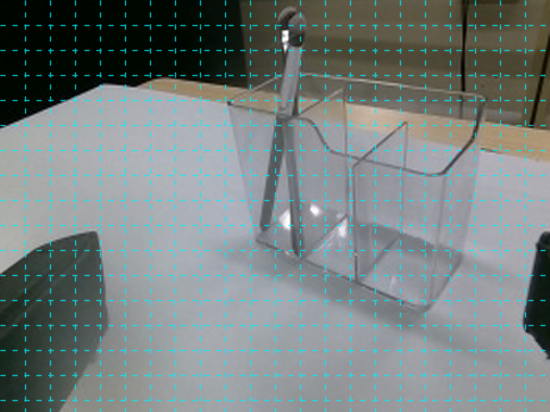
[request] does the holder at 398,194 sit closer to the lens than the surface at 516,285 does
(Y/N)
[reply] Y
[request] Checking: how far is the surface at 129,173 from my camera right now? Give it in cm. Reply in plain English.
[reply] Depth: 41.6 cm.
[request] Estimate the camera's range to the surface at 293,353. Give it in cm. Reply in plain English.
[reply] Approximately 22.4 cm.
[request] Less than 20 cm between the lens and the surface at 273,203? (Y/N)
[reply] N
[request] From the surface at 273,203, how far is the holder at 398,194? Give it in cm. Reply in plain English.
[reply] About 8.8 cm.
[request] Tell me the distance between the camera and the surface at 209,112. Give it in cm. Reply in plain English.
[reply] The camera is 51.9 cm from the surface at 209,112.
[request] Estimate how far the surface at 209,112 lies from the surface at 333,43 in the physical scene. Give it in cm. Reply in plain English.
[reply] Somewhere around 117.7 cm.
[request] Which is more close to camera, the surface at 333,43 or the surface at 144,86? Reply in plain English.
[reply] the surface at 144,86
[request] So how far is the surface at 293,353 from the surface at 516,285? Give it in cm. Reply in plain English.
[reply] It's about 13.1 cm.
